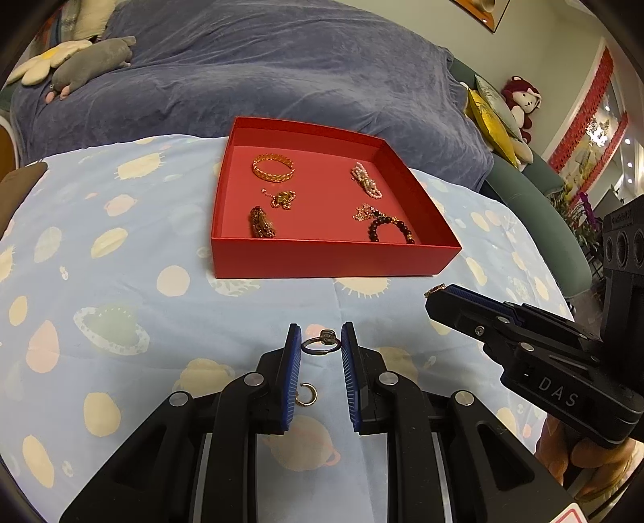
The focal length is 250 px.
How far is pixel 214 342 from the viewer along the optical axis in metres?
0.163

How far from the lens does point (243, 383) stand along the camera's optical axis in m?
0.076

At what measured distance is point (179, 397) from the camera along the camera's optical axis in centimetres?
6.4

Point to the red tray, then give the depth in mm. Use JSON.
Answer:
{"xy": [334, 258], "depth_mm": 205}

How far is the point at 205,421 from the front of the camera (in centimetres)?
6.4

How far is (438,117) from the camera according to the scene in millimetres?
928

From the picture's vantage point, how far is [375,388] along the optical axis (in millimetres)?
76

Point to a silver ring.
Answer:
(321, 345)

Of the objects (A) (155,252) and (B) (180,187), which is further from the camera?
(B) (180,187)

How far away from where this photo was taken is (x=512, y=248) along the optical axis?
16.39 inches

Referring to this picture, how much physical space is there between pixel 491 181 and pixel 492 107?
0.609m

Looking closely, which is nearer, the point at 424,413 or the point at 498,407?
the point at 424,413

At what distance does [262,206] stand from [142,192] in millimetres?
148

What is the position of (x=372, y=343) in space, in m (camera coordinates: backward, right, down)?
(-0.202, 0.041, 0.062)

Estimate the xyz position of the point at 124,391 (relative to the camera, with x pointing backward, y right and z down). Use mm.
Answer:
(-115, -137, 83)

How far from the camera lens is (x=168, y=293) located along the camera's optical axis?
0.171 m

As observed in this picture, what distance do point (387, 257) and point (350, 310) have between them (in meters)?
0.058

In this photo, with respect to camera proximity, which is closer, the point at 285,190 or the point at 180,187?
the point at 180,187

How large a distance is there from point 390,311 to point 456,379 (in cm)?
9.8
